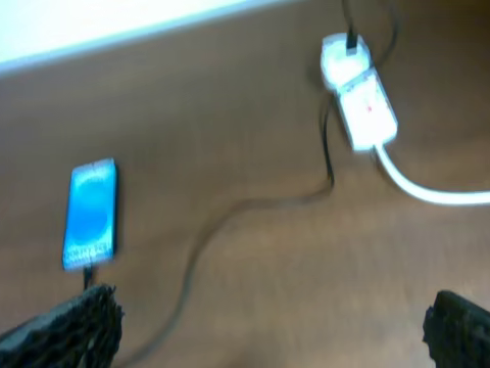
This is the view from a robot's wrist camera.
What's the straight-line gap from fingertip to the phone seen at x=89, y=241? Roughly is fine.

roughly 18 inches

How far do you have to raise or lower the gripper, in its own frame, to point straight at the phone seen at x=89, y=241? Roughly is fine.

down 8 inches

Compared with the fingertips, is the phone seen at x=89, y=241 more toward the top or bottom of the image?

top

